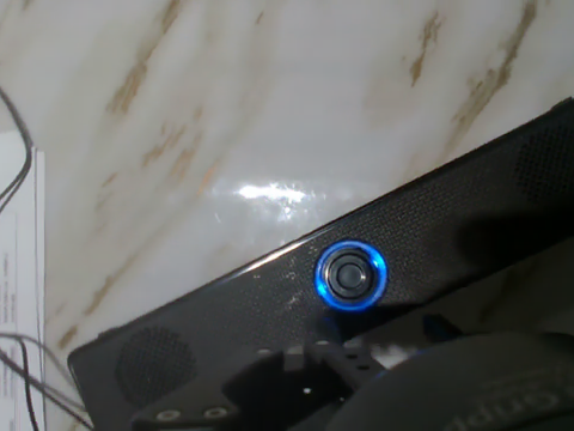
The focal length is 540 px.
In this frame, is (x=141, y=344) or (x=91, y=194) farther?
(x=91, y=194)

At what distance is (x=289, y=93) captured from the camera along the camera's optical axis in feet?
1.10

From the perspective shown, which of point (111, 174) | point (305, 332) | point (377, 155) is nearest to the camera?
point (305, 332)

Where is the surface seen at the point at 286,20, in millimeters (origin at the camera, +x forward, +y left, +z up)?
(336, 0, 120)

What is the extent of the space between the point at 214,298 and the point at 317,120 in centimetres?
12.8

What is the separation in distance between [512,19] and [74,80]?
27.4cm

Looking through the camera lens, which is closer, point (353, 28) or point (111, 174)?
point (353, 28)

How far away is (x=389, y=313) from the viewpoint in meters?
0.27

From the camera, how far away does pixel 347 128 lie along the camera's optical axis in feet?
1.09

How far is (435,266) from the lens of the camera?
0.27 metres

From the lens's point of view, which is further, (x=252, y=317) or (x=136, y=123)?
(x=136, y=123)

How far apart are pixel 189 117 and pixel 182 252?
85mm

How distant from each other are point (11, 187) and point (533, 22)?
0.34 metres

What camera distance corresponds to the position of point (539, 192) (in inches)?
10.30

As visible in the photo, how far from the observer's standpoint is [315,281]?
27.6 cm

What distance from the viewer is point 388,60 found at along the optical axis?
328 mm

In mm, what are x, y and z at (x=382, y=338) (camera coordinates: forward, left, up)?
(325, -57, -74)

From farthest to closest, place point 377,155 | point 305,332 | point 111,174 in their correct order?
point 111,174 → point 377,155 → point 305,332

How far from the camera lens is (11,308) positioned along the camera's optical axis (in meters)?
0.36

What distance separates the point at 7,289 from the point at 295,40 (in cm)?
24.8

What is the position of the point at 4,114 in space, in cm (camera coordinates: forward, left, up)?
(36.1, 18.7, 6.7)

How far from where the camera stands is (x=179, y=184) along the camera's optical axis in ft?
1.14

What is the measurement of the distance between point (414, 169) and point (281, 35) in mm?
117
